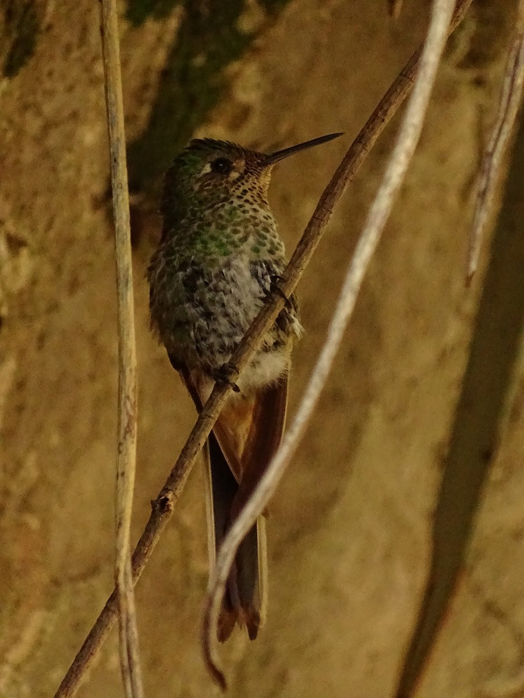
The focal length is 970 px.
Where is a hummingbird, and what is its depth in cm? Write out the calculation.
Position in the image: (210, 328)
Edge pixels: (213, 140), (248, 636)
Apparent span = √((248 - 213)² + (636 - 140)²) = 497 px
Physical span ≈ 11.5 cm
Depth = focal length × physical span / apparent span = 970 × 11.5 / 497 = 22.4 cm
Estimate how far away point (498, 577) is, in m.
0.273
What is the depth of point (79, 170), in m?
0.254
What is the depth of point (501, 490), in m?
0.270
